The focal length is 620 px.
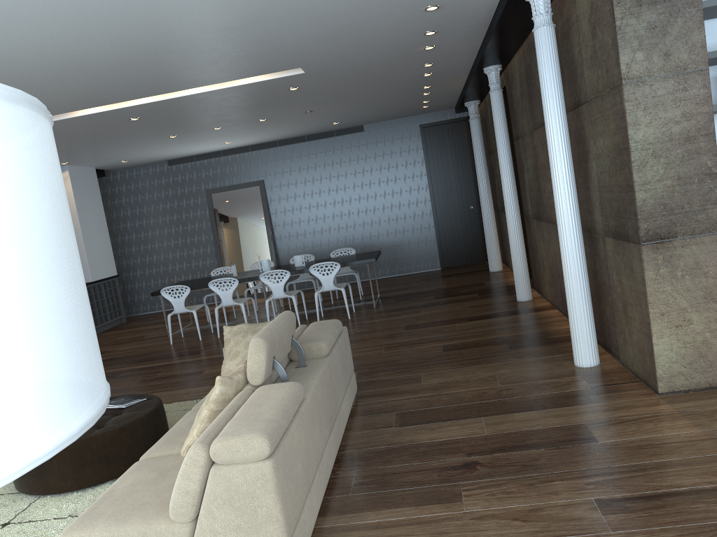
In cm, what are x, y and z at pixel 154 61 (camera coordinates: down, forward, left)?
(-175, 522, 172)

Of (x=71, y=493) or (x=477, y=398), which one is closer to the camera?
(x=71, y=493)

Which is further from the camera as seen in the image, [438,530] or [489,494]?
[489,494]

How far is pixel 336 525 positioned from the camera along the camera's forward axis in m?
3.07

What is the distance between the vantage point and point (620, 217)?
13.9ft

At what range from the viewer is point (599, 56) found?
4.16 metres

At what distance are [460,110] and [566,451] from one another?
8.78 meters

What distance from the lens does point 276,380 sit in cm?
372

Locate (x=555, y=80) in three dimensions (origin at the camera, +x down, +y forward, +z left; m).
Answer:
(-1.40, 4.61, -1.46)

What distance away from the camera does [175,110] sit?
7.51m

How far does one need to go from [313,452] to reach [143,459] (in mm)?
971

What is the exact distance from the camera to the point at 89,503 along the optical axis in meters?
3.77

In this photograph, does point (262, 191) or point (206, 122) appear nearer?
point (206, 122)

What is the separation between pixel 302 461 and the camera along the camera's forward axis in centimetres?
294

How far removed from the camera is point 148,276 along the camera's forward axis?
12737 millimetres

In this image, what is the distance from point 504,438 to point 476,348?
2176mm

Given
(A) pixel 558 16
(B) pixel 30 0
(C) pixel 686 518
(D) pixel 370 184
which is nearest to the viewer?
(C) pixel 686 518

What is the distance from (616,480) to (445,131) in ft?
31.4

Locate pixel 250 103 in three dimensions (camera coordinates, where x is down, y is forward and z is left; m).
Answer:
(-2.09, 7.86, 1.37)

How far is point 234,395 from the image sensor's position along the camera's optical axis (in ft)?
10.7

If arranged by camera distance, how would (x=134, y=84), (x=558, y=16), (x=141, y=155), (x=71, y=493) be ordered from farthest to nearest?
(x=141, y=155)
(x=134, y=84)
(x=558, y=16)
(x=71, y=493)

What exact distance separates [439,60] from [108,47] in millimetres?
3802

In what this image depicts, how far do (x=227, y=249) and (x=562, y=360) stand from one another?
27.9 ft
